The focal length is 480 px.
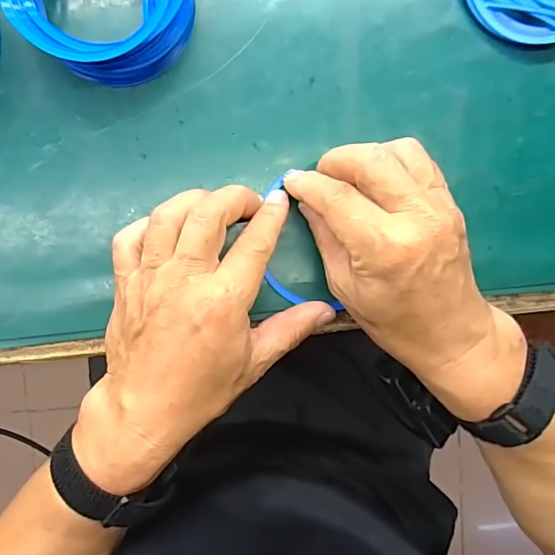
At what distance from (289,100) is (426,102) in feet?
0.285

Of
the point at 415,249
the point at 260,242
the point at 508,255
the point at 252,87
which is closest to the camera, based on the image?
the point at 415,249

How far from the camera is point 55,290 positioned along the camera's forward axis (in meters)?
0.284

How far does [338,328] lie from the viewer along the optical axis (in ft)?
1.039

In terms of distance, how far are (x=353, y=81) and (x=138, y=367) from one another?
0.218 m

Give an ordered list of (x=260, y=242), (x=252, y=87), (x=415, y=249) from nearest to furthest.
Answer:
(x=415, y=249)
(x=260, y=242)
(x=252, y=87)

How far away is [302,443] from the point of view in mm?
453

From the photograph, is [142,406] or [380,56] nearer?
[142,406]

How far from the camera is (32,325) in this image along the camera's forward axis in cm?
28.3

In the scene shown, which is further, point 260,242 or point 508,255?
point 508,255

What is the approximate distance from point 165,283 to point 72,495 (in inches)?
5.23

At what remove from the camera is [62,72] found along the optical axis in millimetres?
281

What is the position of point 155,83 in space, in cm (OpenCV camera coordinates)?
(-7.7, -12.0, 29.1)

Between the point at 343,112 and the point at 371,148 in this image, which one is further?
the point at 343,112

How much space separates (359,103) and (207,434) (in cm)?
29.7

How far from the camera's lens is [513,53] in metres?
0.323

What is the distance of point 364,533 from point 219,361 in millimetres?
203

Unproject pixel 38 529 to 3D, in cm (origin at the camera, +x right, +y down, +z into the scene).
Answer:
(-14.2, 14.9, 26.1)

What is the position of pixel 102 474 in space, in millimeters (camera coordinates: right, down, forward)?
(-98, 110, 251)

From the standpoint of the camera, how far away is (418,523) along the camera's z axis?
0.462 m

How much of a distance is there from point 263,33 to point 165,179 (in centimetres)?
10.7

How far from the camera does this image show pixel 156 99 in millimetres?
291

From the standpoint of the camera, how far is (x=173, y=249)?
0.259 metres
